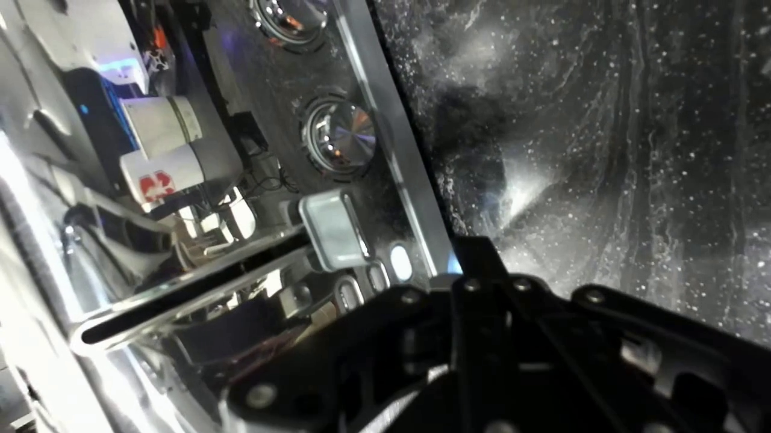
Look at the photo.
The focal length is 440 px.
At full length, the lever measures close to 1.2 inches.
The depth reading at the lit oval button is 8.1 inches.
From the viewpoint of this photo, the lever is 6.5 inches away.
